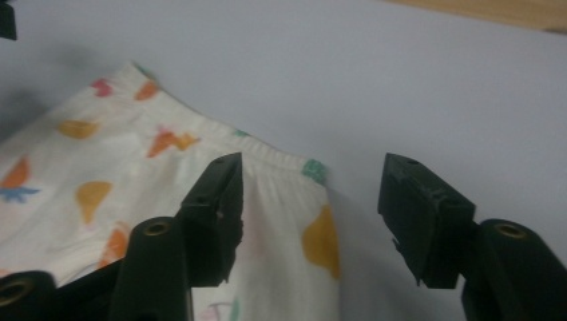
When the surface at (x=36, y=260) and the surface at (x=326, y=52) are compared by distance to the camera, the closer is the surface at (x=36, y=260).
When the surface at (x=494, y=39) and the surface at (x=151, y=304) are compared by distance to the camera, the closer is the surface at (x=151, y=304).
When the surface at (x=42, y=129) and the surface at (x=102, y=62) are compared by distance to the camera, the closer is the surface at (x=42, y=129).
Along the camera's viewing axis, the pale blue table cover @ (x=373, y=74) is 18.7 centimeters out.
The surface at (x=313, y=92) lies at roughly 18.7 centimeters from the camera.
Going straight from the pale blue table cover @ (x=373, y=74) to the surface at (x=151, y=304) covers 17.9 centimeters.
